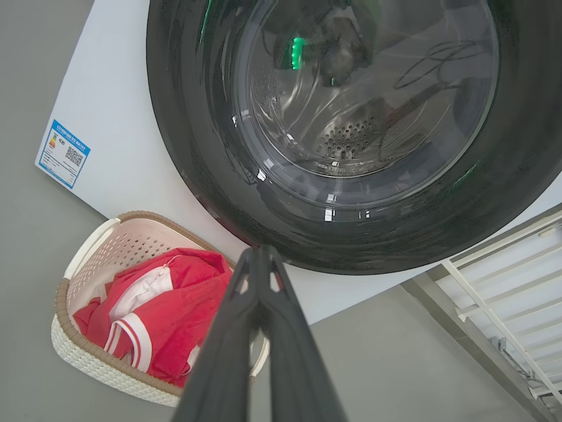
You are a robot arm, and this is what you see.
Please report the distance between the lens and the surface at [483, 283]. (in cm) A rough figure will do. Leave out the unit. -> 130
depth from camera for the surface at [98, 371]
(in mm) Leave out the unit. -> 310
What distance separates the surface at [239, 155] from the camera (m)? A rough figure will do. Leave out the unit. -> 0.36
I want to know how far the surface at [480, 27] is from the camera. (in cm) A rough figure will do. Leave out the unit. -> 26
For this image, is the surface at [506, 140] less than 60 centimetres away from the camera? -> Yes
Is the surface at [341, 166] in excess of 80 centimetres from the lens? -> No
